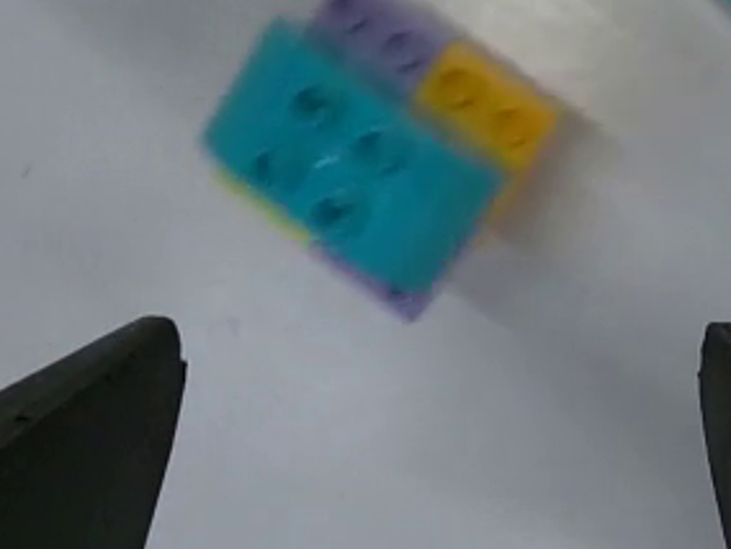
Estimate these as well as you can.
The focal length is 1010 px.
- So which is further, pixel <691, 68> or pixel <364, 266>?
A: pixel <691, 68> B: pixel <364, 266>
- A
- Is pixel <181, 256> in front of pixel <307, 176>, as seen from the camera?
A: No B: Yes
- A
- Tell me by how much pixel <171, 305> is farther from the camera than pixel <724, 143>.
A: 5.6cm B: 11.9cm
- A
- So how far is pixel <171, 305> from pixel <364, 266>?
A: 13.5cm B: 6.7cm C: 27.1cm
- A
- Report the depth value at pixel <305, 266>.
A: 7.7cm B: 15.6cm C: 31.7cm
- C
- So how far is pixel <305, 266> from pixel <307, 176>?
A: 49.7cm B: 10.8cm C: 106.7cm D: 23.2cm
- B
